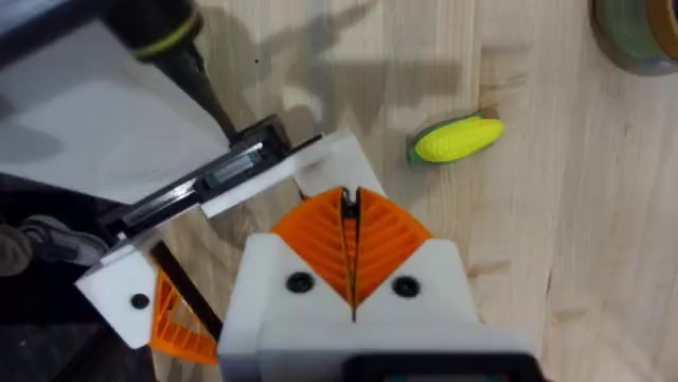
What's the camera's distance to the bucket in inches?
11.6
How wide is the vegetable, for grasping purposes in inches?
1.4
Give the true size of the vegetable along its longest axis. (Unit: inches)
3.6
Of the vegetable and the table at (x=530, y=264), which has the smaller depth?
vegetable
